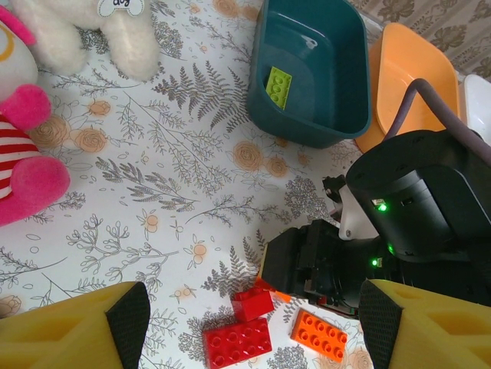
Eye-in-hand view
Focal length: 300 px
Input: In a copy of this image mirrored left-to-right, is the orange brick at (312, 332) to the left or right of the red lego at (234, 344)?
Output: left
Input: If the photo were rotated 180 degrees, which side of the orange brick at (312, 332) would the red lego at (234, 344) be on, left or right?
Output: right
